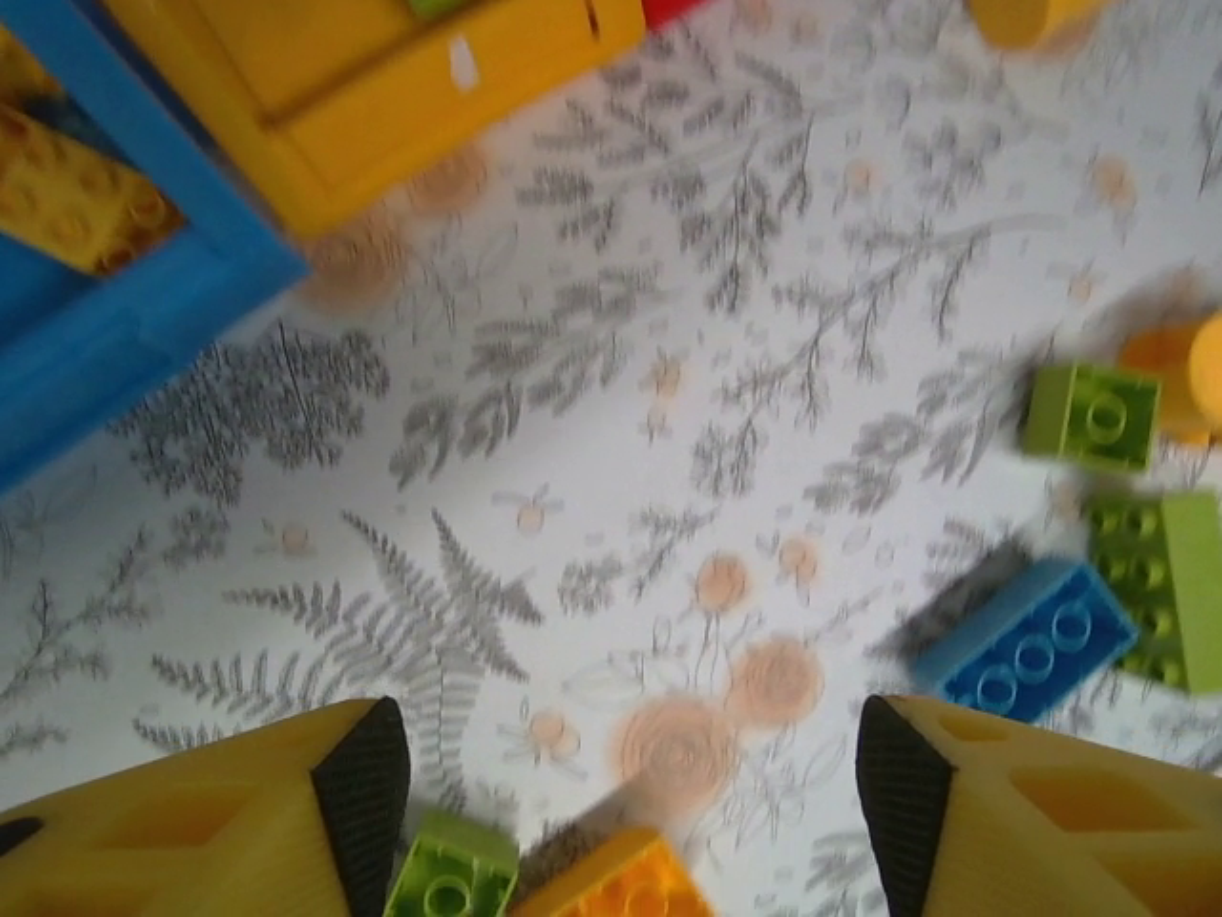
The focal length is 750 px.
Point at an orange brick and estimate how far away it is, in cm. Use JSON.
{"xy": [611, 885], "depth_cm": 22.1}
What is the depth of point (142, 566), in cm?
22.7
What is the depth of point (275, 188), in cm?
19.4
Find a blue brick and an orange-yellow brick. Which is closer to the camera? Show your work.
Blue brick: at (1022, 640), depth ≈ 23.3 cm
Orange-yellow brick: at (67, 191), depth ≈ 20.7 cm
Compare the depths: 20.7 < 23.3
Closer: orange-yellow brick
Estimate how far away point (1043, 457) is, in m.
0.245
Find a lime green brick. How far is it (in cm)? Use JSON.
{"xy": [453, 870], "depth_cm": 21.6}
